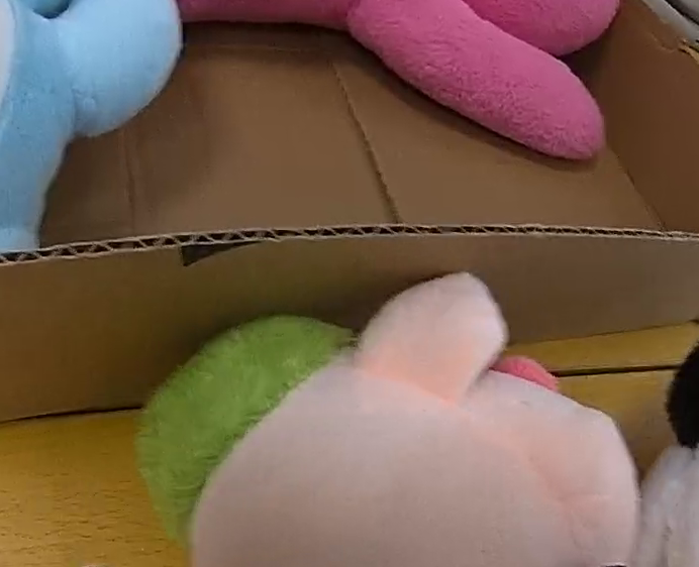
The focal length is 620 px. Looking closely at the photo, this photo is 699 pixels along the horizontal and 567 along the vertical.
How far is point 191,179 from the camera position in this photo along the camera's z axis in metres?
0.223

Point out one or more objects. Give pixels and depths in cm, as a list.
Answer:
- cardboard box (159, 312): 13.1 cm

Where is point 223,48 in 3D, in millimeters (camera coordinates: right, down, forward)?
(-57, -110, 270)

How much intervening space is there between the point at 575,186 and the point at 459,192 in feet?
0.248

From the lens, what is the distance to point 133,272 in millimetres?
115

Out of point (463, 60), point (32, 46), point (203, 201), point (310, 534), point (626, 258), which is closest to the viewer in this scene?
point (310, 534)

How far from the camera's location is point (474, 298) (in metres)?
0.134

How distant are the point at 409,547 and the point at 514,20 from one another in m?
0.264

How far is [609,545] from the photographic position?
10.7 centimetres

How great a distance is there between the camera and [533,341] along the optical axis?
232mm

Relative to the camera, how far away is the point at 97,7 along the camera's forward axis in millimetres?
167

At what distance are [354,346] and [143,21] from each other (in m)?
0.122

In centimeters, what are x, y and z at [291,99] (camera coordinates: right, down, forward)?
(-2.5, -8.1, 26.4)

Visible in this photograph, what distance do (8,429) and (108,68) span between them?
10.8cm

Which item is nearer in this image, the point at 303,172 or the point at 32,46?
the point at 32,46

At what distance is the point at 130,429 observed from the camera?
0.169m

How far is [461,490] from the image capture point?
0.342 feet

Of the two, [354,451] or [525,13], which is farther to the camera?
[525,13]
